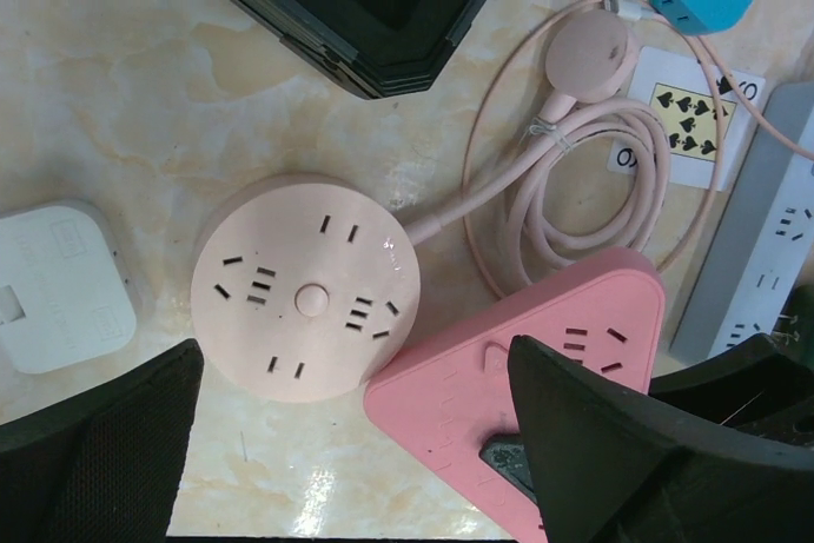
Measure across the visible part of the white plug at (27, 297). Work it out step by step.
Physical size ≈ 6.4 cm
Opposite edges: (3, 217), (49, 370)
Size in pixels = √((49 − 3)² + (370 − 217)²) = 160 px
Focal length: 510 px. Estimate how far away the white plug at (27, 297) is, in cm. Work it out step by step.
Depth = focal length × physical size ÷ size in pixels = 510 × 6.4 ÷ 160 = 20.4 cm
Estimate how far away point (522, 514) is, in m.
0.229
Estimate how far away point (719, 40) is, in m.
0.264
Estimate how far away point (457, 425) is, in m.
0.213
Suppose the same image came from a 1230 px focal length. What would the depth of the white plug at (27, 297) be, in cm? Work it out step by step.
Depth = focal length × physical size ÷ size in pixels = 1230 × 6.4 ÷ 160 = 49.2 cm
